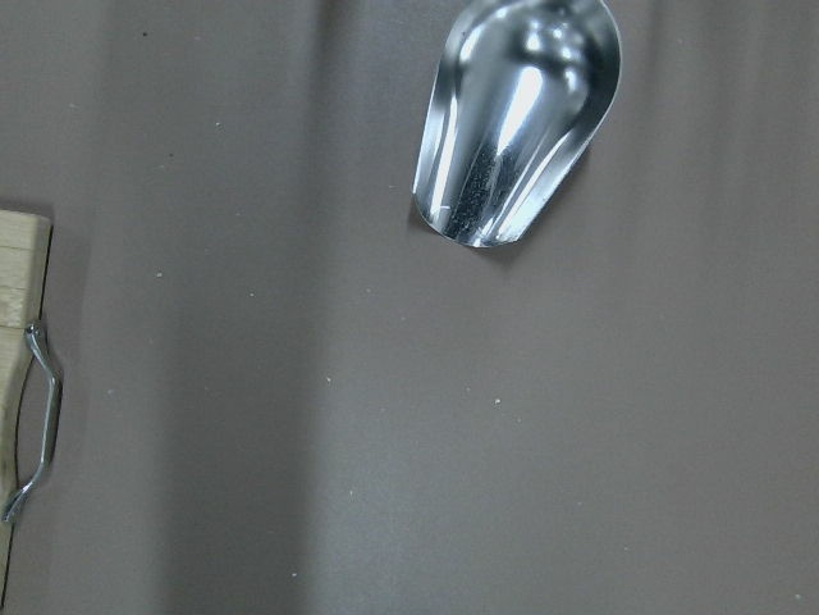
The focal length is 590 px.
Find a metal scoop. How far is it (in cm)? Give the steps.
Position in the image: (518, 123)
Edge pixels: (431, 99), (593, 136)
Size in pixels = sqrt((593 - 431)**2 + (136 - 99)**2) = 166 px
Physical size ~ 9.4 cm
Depth = focal length * physical size / size in pixels = 590 * 9.4 / 166 = 33.4 cm
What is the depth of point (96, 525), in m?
0.353
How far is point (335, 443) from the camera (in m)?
0.358
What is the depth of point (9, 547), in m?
0.352
